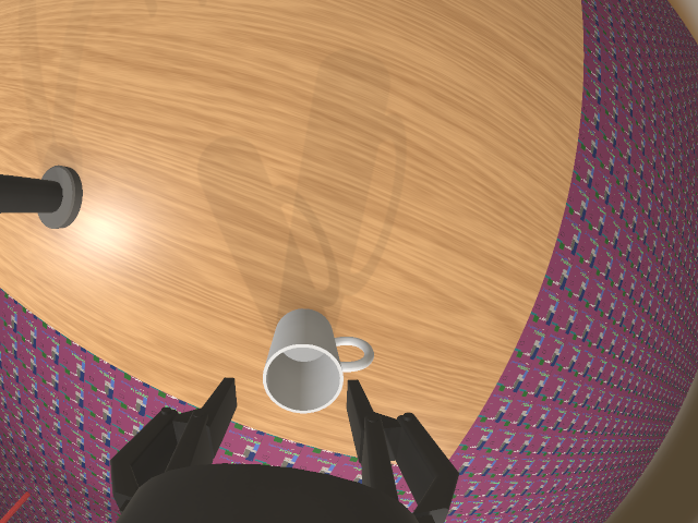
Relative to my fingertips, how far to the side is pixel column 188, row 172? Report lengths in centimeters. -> left: 13.6 centimeters
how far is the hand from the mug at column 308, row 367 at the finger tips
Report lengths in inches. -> 7.9 inches
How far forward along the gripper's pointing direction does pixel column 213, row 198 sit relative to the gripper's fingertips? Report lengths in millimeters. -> 199 millimeters
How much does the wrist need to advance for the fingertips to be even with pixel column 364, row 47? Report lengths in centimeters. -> 19.0 centimeters
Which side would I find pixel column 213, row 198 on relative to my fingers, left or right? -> left
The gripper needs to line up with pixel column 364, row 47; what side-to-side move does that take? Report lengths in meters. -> right: 0.080 meters
